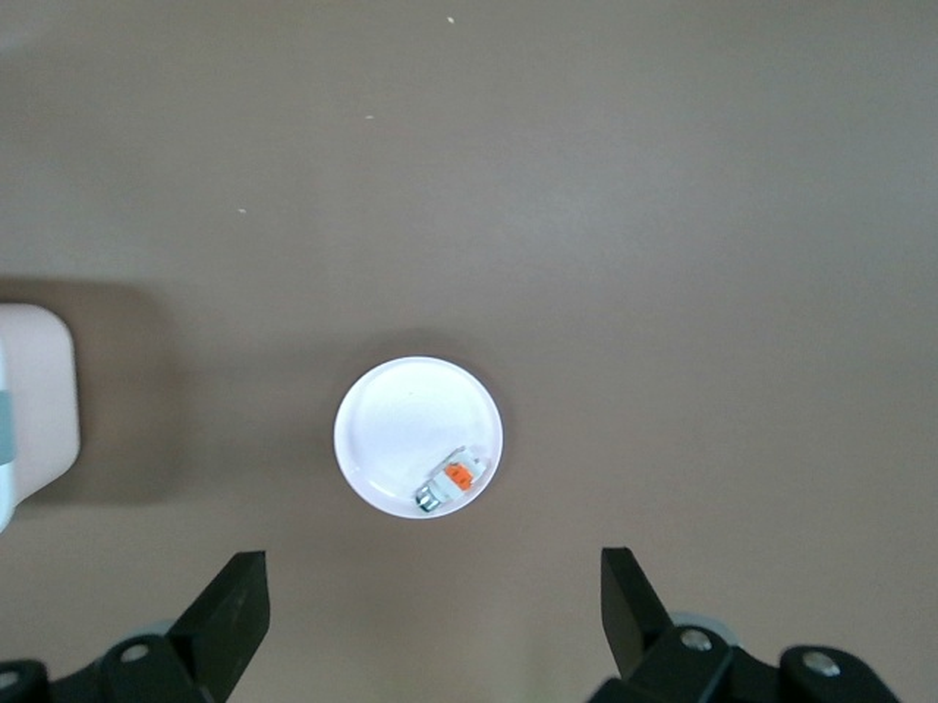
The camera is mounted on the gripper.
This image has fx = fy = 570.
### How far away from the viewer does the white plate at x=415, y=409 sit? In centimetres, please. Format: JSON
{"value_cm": 63.0}

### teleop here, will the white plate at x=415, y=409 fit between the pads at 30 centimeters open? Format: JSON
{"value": true}

